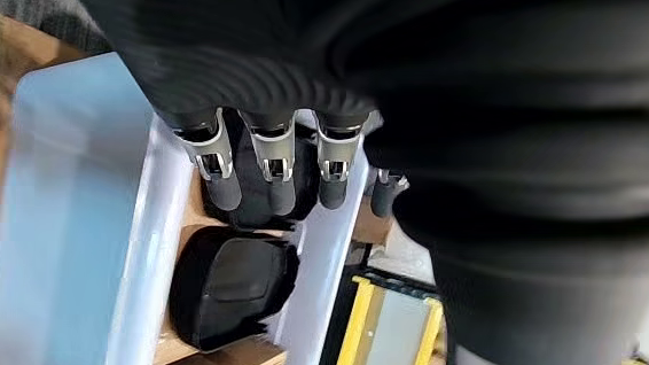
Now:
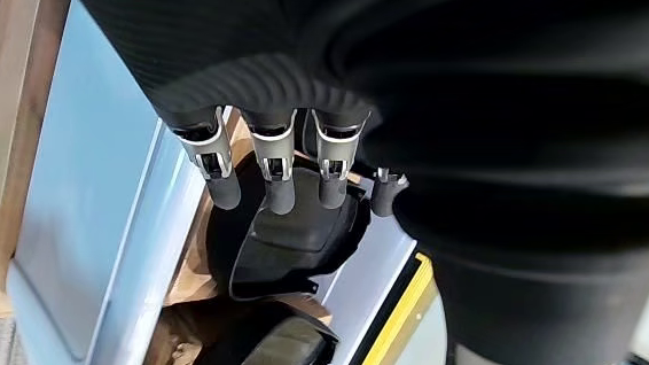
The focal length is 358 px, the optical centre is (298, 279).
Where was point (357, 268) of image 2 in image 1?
[303, 300]
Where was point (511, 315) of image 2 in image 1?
on the gripper
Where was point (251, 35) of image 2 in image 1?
on the gripper
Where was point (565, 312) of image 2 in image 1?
on the gripper
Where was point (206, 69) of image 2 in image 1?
on the gripper
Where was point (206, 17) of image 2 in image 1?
on the gripper
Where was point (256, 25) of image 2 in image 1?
on the gripper
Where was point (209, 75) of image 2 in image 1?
on the gripper
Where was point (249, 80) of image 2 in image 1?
on the gripper
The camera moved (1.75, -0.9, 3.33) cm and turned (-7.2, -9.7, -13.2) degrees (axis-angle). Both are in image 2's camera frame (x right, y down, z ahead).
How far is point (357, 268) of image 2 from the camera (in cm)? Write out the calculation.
Same point in image 1: (303, 300)
Lens distortion: small
Without the rotation = (303, 300) rotated by (7.2, 9.7, 13.2) degrees = (364, 263)
Shift in x = 364 − 357 = 7 px, too small to triangulate
Depth ≈ 57.5 cm
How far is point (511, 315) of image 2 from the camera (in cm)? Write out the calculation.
Same point in image 1: it moves with the camera, so can't triangulate
Depth ≈ 5.5 cm
